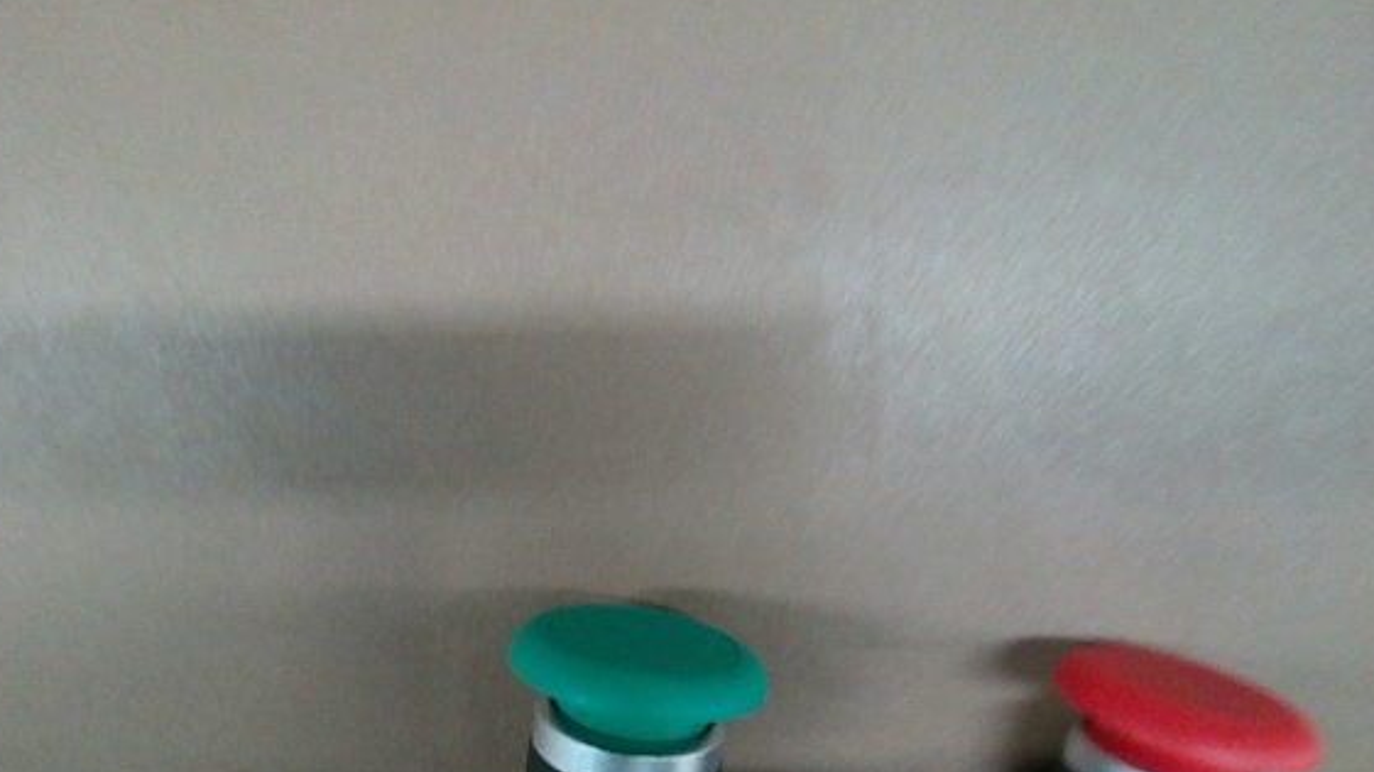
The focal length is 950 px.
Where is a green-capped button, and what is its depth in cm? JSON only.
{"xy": [645, 675], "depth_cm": 13.0}
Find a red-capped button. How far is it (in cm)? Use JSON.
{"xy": [1171, 716], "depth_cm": 14.0}
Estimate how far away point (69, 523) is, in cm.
16.5
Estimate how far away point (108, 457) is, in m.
0.16
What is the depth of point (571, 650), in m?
0.13
